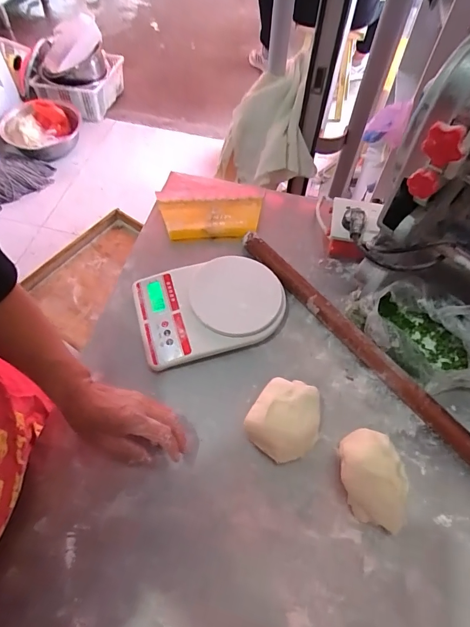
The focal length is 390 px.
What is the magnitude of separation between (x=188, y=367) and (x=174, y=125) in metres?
1.97

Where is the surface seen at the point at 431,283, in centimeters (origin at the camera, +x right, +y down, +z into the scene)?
(33.3, -5.1, 65.2)

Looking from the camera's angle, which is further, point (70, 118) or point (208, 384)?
point (70, 118)

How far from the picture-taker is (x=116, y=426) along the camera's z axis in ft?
1.40

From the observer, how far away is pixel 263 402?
0.49m

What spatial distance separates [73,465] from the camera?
47.8 cm

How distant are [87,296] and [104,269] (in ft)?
0.30

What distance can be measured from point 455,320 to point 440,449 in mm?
177

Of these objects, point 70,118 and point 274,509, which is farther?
point 70,118

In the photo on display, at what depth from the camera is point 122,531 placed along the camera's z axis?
449 mm

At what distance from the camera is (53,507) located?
1.488ft

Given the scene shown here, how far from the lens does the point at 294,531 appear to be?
1.473 ft

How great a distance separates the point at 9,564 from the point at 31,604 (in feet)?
0.16

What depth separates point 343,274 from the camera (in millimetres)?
640

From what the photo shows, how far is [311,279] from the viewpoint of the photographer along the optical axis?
632mm

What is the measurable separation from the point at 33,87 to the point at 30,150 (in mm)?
388

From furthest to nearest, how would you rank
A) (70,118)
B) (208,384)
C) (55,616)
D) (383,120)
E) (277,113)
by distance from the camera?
1. (70,118)
2. (383,120)
3. (277,113)
4. (208,384)
5. (55,616)

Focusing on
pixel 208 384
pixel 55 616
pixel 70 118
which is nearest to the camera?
pixel 55 616

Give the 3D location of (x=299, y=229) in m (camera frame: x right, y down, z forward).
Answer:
(0.115, -0.150, 0.692)

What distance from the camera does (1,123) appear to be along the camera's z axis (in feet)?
5.96

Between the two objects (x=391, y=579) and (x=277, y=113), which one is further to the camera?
(x=277, y=113)

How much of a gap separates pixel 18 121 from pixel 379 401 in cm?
212.4

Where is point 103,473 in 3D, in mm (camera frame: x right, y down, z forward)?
(-163, 199, 478)
